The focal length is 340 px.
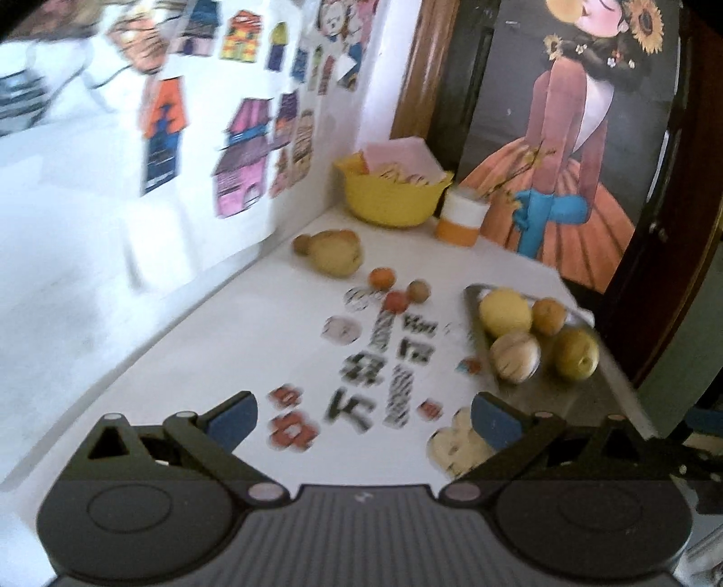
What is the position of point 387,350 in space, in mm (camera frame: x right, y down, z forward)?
(21, 33, 299)

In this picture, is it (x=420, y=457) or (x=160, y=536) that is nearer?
(x=160, y=536)

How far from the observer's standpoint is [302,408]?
22.1 centimetres

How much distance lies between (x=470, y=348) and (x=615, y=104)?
907 mm

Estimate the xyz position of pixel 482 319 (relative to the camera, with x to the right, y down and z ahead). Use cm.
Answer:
(13.0, 0.6, 35.1)

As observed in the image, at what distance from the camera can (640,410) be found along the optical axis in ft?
0.839

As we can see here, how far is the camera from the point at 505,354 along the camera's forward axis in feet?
0.923

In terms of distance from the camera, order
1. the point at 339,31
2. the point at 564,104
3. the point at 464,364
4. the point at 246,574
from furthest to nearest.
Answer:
1. the point at 564,104
2. the point at 339,31
3. the point at 464,364
4. the point at 246,574

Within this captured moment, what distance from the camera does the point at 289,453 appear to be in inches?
7.44

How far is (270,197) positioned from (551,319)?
0.356 m

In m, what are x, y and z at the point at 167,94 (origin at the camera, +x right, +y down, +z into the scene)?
(-0.127, -0.142, 0.154)

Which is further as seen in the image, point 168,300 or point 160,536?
point 168,300

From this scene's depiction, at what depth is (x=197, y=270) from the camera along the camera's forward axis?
0.810 feet

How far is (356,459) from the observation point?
0.197 metres

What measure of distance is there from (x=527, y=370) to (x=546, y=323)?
0.128m

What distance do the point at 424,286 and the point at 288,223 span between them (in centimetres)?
20.6

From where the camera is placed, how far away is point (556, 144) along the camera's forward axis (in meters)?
0.718

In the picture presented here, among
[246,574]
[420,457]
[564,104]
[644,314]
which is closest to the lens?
[246,574]

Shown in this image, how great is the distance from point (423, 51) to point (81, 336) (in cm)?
72.0

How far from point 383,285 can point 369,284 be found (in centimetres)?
2.2

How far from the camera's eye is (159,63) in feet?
0.436

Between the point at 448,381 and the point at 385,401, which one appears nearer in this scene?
the point at 385,401

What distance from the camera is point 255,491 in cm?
5.9
